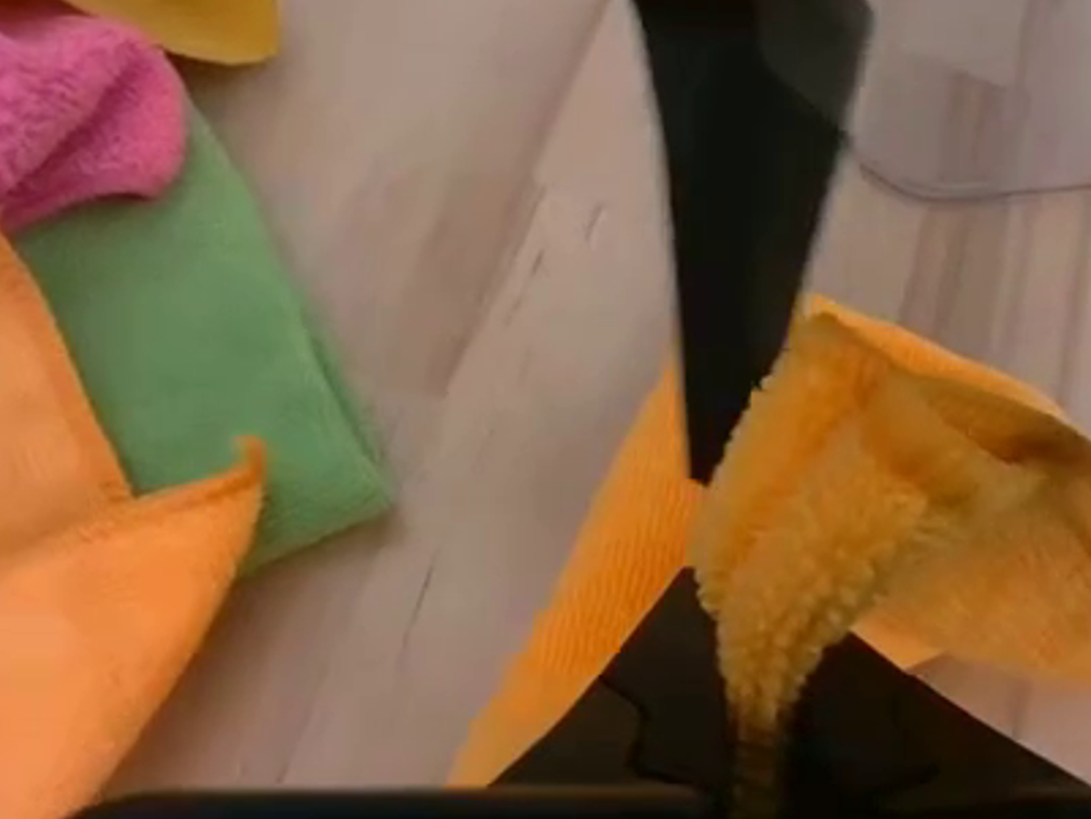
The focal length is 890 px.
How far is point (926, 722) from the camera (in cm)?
6.8
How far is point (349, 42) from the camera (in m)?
0.264
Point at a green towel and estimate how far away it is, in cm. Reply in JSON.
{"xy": [208, 368], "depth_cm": 19.8}
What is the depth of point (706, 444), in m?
0.113
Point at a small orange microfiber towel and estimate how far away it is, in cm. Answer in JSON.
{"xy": [6, 586], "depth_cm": 16.8}
